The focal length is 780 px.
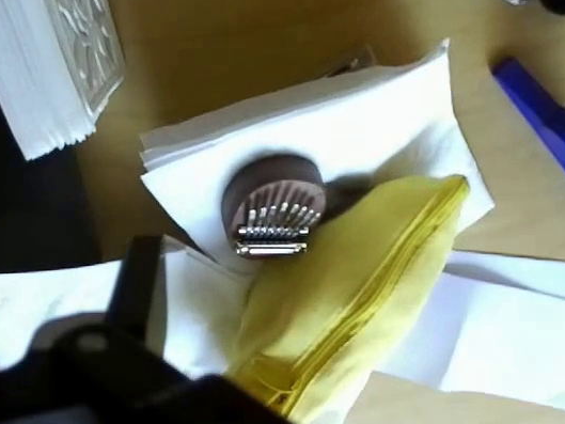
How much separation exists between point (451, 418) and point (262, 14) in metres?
0.297

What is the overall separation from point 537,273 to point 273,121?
0.750 feet

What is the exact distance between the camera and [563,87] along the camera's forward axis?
0.469 metres

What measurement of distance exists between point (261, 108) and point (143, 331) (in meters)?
0.265

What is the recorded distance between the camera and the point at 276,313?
16.84 inches

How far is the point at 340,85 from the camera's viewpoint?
37.3 cm

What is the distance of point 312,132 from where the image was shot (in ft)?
1.270

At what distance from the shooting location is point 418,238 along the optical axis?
425 millimetres

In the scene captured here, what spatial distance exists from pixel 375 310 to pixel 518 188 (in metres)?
0.135

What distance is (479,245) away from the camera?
0.498 metres

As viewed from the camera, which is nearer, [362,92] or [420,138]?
[362,92]

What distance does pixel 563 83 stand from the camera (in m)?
0.468

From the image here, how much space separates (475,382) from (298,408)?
0.535 feet

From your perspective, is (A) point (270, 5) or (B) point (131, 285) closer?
(B) point (131, 285)

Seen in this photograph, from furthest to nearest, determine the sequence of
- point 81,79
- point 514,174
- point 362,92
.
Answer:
point 514,174
point 362,92
point 81,79

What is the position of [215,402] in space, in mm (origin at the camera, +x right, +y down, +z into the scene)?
(-8, 23, 94)

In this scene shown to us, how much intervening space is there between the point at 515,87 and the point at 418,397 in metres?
0.216

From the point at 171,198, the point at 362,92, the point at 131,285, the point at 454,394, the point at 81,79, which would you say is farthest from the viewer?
the point at 454,394

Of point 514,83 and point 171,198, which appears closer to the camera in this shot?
point 171,198

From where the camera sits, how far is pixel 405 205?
428 mm

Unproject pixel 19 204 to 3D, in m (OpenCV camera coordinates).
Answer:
(-0.140, -0.004, 0.410)

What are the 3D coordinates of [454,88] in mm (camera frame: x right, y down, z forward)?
(100, -73, 462)

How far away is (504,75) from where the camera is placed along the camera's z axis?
45.2 cm
